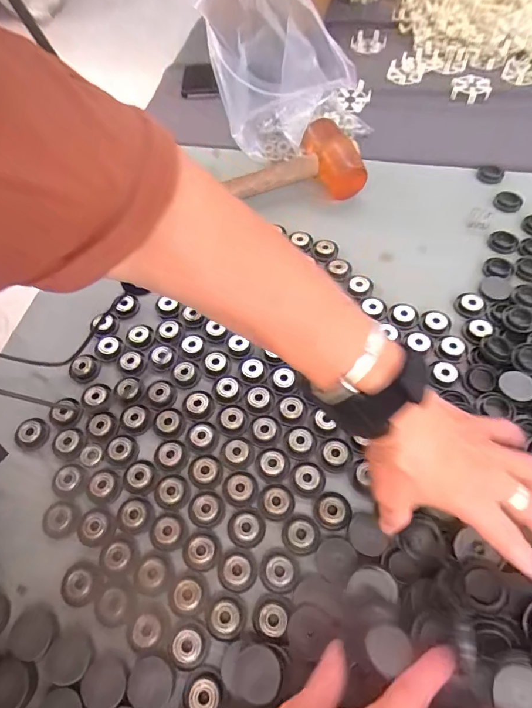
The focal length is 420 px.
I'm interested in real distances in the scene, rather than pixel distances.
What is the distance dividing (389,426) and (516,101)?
66.9 centimetres

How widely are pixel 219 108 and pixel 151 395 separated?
58.8cm

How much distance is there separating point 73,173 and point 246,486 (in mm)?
286

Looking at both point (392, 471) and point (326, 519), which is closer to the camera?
point (392, 471)

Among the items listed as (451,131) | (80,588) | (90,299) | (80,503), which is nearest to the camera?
(80,588)

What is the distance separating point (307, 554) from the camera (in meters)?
0.352

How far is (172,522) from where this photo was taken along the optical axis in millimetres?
360

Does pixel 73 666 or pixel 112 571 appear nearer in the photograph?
pixel 73 666

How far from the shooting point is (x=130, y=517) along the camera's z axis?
1.190ft

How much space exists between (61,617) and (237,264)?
31.9 cm

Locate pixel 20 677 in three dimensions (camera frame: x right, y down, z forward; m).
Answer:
(-0.184, 0.243, 0.303)

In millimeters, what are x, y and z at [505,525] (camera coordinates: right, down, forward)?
(149, 108, 271)

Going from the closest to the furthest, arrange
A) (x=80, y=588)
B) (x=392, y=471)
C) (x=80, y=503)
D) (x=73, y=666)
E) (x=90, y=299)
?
1. (x=392, y=471)
2. (x=73, y=666)
3. (x=80, y=588)
4. (x=80, y=503)
5. (x=90, y=299)

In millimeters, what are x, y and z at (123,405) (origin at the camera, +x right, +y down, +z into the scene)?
(-146, 53, 422)

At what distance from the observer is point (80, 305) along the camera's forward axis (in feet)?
1.563

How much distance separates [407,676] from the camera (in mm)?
260

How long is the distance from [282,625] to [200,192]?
0.311 meters

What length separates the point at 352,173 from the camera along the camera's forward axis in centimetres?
55.2

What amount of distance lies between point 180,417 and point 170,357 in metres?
0.072

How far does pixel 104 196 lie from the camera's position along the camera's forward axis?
19.2 centimetres

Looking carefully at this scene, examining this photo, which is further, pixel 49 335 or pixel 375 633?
pixel 49 335

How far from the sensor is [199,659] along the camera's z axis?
31.4 centimetres

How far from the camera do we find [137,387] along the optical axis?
43.1 cm
